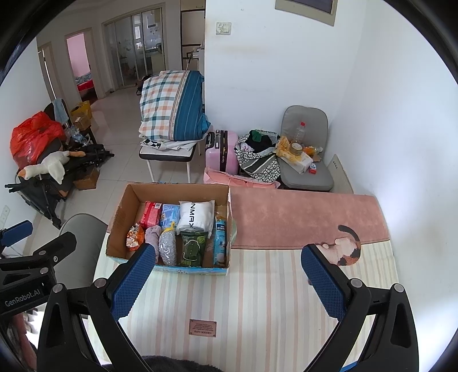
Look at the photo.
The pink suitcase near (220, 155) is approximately 7.6 inches in width.
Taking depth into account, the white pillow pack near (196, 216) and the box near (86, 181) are 64.9 inches apart.
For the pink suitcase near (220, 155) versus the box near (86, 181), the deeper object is the box.
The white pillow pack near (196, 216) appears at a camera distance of 19.7 inches.
